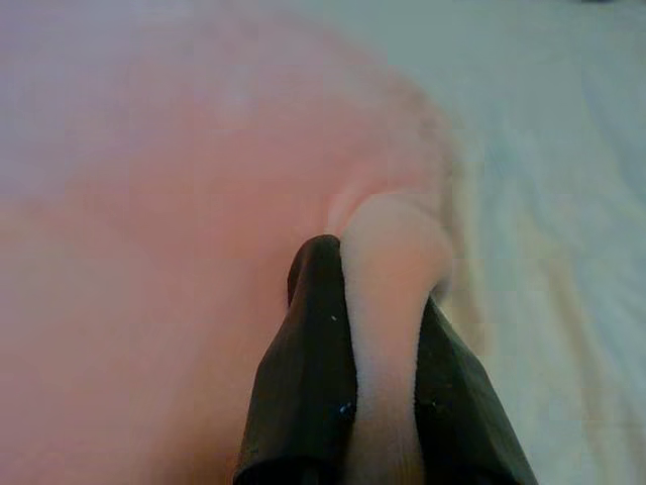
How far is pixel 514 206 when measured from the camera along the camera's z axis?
13.89 inches

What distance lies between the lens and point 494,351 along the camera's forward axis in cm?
25.6

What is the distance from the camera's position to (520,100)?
487 mm

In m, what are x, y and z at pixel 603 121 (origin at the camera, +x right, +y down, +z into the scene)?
(0.320, -0.137, 0.471)

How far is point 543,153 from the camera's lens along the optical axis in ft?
1.359

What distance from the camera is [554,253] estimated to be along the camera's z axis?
32.0 centimetres

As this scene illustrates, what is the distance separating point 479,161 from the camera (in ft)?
1.284

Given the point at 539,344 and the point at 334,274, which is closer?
the point at 334,274

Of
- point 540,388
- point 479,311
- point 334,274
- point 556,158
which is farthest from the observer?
point 556,158

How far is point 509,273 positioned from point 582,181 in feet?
0.530

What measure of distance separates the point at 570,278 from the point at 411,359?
11.70 inches

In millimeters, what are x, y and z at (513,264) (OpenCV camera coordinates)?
(142, 17, 308)

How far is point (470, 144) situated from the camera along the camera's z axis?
1.337 ft

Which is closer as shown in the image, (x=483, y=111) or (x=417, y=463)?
(x=417, y=463)

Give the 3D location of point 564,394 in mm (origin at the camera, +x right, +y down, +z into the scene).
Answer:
(142, 90, 243)

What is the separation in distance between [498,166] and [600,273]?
0.433 ft

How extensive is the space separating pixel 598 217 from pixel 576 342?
14.2cm

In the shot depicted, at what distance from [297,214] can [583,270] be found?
28.3 cm

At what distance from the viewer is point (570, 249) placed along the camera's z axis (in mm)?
325

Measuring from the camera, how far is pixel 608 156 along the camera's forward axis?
423 mm

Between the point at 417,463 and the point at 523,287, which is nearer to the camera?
the point at 417,463

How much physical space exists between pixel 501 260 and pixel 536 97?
0.294 meters

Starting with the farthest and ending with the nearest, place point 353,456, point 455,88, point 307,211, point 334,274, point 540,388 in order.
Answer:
point 455,88 → point 540,388 → point 307,211 → point 334,274 → point 353,456
